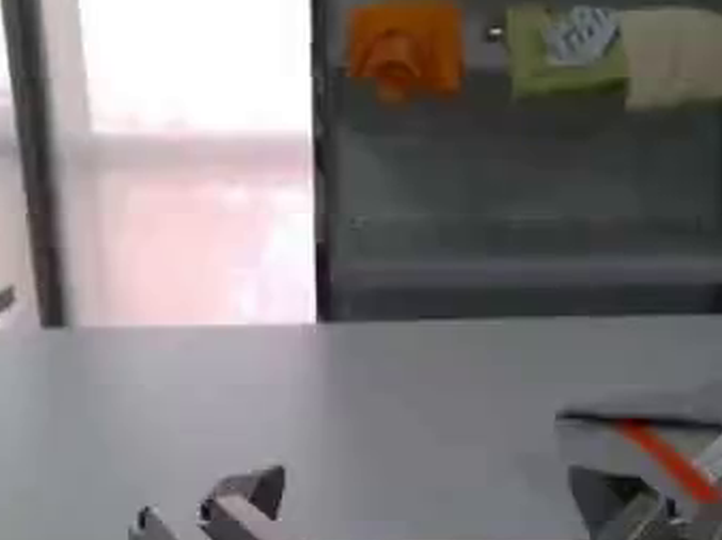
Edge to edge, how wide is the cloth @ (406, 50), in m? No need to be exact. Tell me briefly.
The true width of the cloth @ (406, 50) is 0.18 m.
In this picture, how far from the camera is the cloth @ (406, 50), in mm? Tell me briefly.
Seen from the camera, the cloth @ (406, 50) lies at a depth of 1104 mm.
